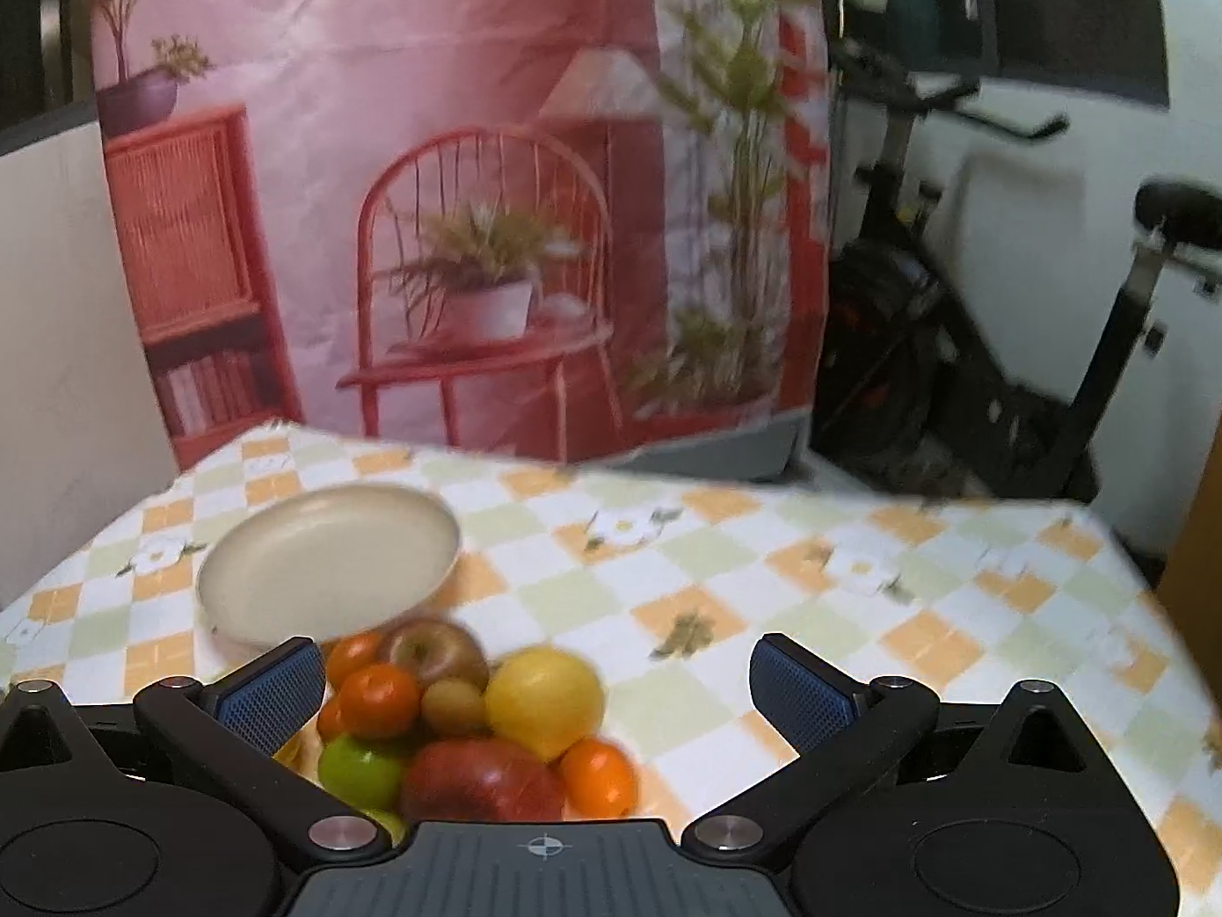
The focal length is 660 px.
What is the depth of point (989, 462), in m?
1.06
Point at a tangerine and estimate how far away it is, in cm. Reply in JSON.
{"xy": [381, 698], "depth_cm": 27.4}
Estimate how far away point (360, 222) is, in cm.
86.7
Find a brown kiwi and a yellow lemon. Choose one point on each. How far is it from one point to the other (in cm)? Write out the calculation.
Brown kiwi: at (455, 702), depth ≈ 28.2 cm
Yellow lemon: at (540, 698), depth ≈ 29.2 cm
Offset across the image ≈ 3.8 cm
Depth offset = 29.2 − 28.2 = 1.0 cm
Total distance = √(offset across the image² + depth offset²) = √(3.8² + 1.0²) = 3.9 cm
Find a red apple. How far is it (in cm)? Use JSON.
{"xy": [479, 779], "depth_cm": 24.4}
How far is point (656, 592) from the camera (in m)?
0.43
